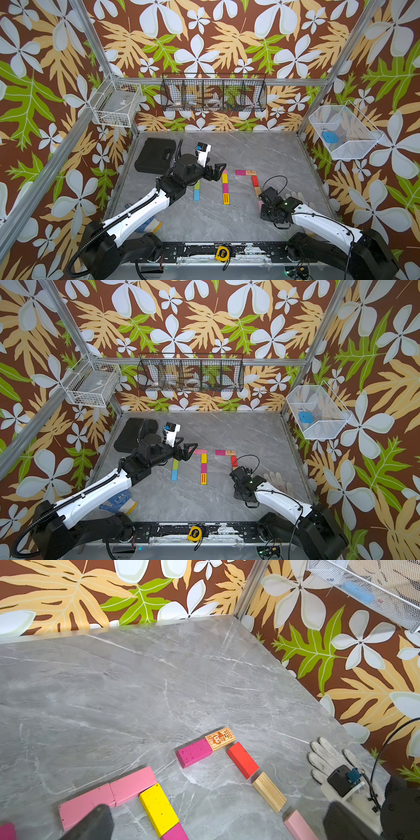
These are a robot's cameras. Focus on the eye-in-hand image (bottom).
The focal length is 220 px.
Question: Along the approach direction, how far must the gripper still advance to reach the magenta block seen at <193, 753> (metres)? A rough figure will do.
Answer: 0.24 m

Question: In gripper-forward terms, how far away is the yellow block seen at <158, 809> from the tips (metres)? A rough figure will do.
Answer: 0.15 m

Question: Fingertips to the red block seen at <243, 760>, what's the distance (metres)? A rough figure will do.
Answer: 0.33 m

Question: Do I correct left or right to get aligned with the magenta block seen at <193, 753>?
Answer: Left

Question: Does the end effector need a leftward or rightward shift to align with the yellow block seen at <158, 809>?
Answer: Left

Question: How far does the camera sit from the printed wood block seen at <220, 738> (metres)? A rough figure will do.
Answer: 0.43 m

